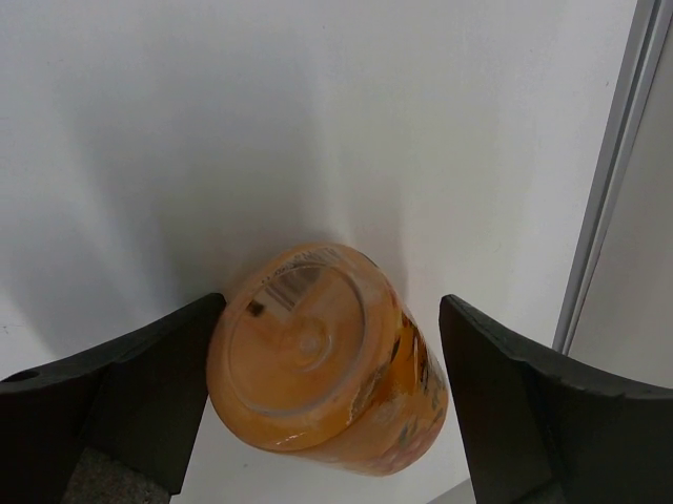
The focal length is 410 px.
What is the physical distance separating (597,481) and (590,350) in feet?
0.972

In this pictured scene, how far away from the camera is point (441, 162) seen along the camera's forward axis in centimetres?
16.0

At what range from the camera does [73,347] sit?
0.434 feet

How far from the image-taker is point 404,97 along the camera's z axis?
13.9 cm

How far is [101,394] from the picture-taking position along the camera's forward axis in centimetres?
7.5

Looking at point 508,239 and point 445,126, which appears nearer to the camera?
point 445,126

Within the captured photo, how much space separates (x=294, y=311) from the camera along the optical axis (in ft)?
0.392

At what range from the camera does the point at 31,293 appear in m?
0.119

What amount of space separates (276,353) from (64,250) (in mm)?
67

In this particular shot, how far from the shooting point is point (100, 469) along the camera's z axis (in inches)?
2.95

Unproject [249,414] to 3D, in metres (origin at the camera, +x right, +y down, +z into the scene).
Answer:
(-0.025, 0.044, 0.108)

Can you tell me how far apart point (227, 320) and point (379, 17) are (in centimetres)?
10.1

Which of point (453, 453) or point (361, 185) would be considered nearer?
point (361, 185)

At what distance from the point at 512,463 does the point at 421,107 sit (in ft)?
0.367

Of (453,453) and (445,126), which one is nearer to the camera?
(445,126)

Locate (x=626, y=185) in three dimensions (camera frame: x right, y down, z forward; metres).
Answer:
(0.163, -0.037, 0.238)

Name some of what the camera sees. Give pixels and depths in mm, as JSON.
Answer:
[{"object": "orange bottle", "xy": [326, 357], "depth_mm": 113}]

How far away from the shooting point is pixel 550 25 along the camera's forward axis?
15.0cm
